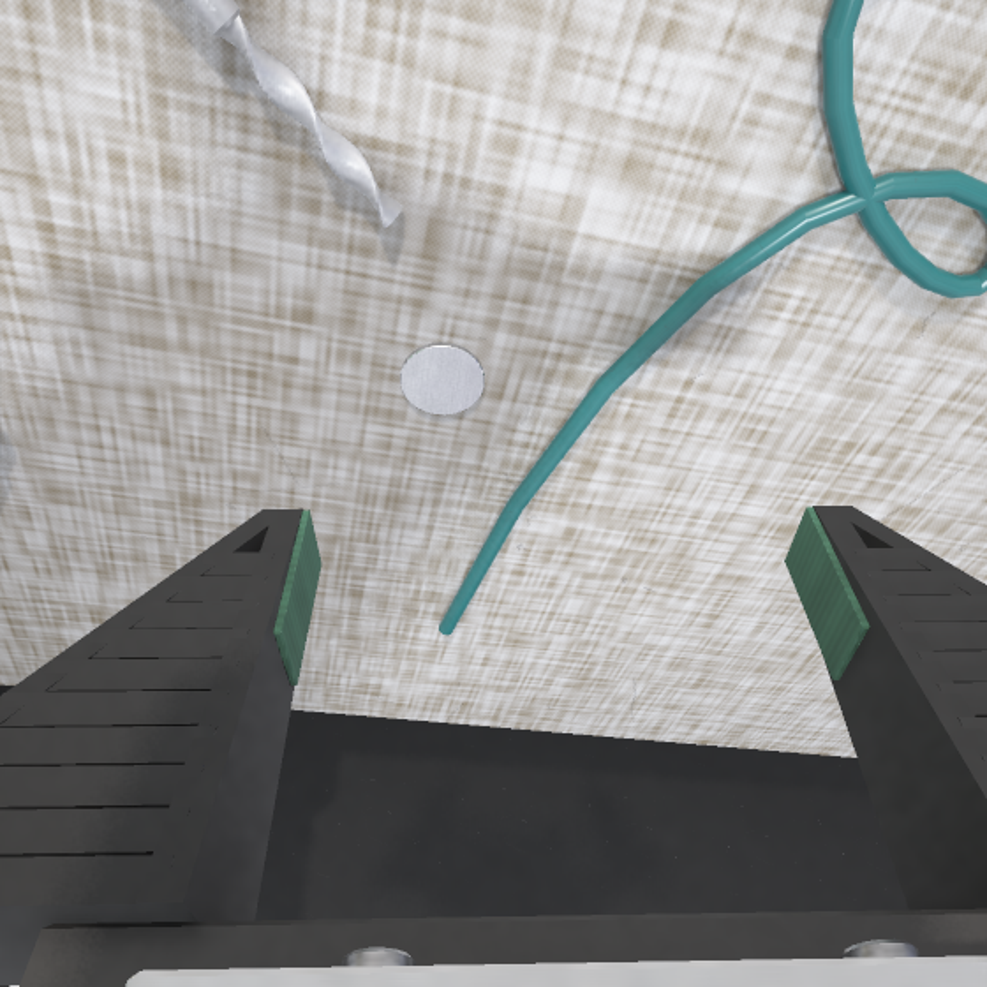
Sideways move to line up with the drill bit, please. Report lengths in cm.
left: 4.7cm

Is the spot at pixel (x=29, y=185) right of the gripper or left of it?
left

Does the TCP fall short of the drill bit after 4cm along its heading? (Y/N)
Y

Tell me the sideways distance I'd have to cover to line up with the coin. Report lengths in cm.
left: 2.1cm

